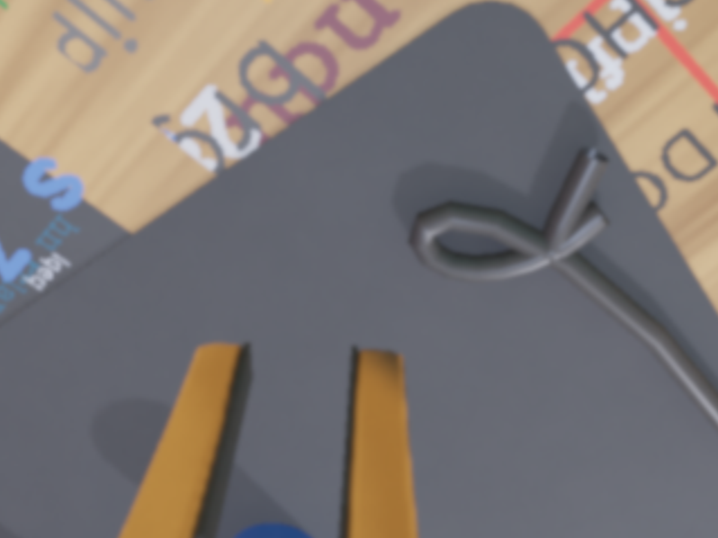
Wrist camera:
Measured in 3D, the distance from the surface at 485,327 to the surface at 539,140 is 5 centimetres.
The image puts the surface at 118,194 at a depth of 17 centimetres.
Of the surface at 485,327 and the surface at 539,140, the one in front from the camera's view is the surface at 539,140.
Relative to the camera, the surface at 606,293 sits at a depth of 17 centimetres.
